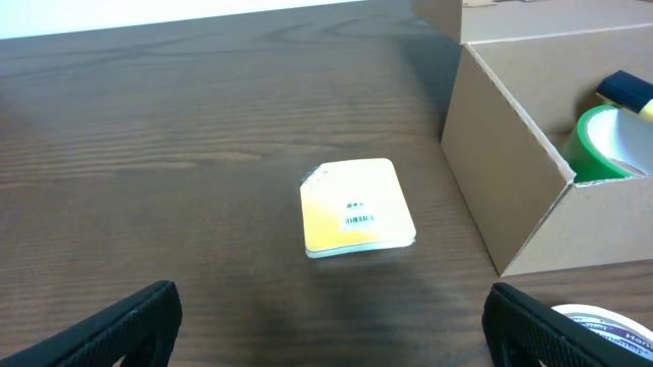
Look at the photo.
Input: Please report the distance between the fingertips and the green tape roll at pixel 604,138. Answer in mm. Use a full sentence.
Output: From the fingertips, the distance to the green tape roll at pixel 604,138 comes to 292 mm.
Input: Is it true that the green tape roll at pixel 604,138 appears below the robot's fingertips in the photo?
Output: No.
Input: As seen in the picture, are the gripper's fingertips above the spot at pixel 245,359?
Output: Yes.
